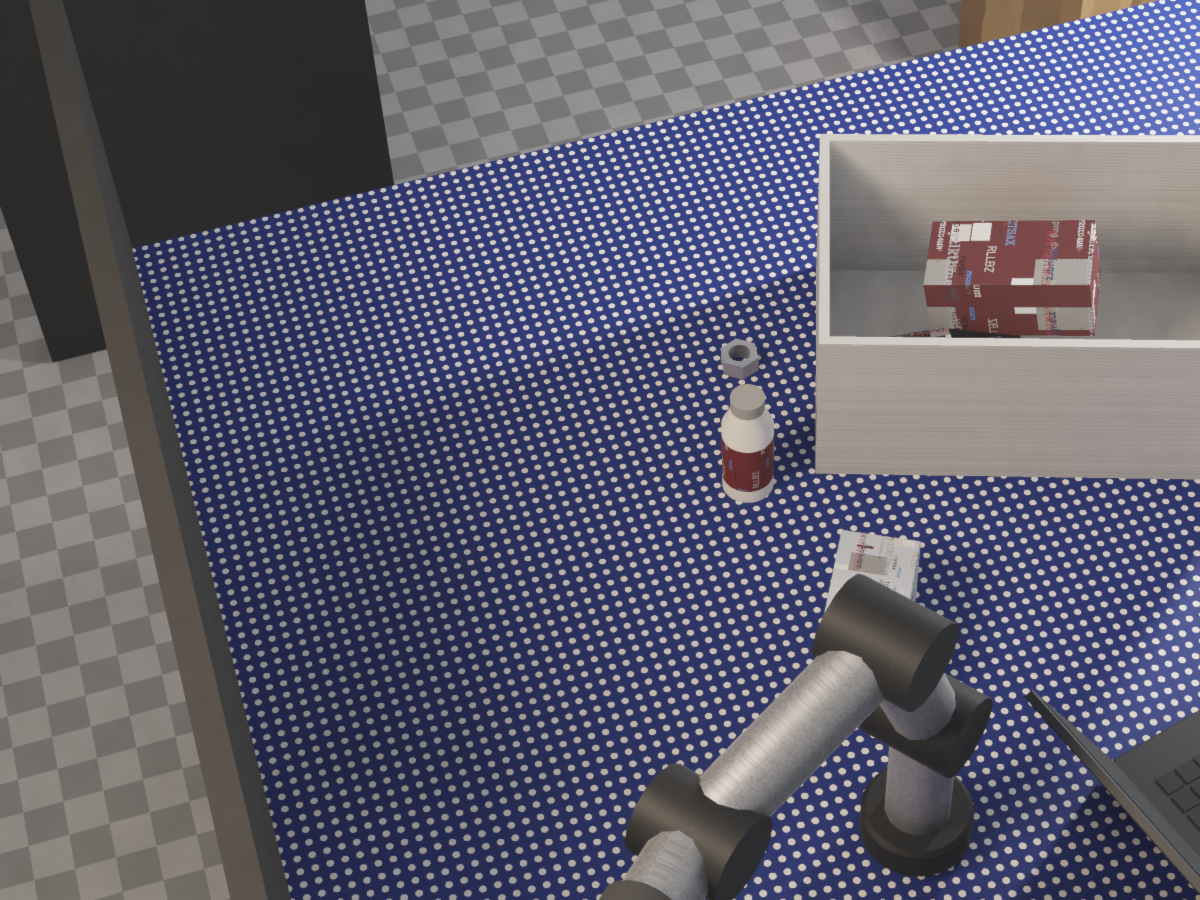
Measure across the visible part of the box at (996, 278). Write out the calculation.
Actual size ≈ 15.1 cm
Endpoints: (924, 278), (1099, 278)
Size in pixels = 1099 - 924 = 175 px
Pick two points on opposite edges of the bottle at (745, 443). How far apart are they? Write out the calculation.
Actual size ≈ 4.4 cm
Endpoints: (722, 443), (773, 443)
Size in pixels = 773 - 722 = 51 px
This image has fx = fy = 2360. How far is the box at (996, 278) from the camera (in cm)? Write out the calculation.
Distance = focal length * actual size / size in pixels = 2360 * 15.1 / 175 = 203.6 cm
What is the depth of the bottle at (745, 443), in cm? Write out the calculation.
Distance = focal length * actual size / size in pixels = 2360 * 4.4 / 51 = 203.6 cm
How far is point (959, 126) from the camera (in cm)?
239.0
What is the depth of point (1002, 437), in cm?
205.2
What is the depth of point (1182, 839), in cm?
180.8
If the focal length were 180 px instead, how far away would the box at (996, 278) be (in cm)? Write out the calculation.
Distance = focal length * actual size / size in pixels = 180 * 15.1 / 175 = 15.5 cm
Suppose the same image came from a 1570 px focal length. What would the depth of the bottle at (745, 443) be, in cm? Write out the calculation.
Distance = focal length * actual size / size in pixels = 1570 * 4.4 / 51 = 135.5 cm
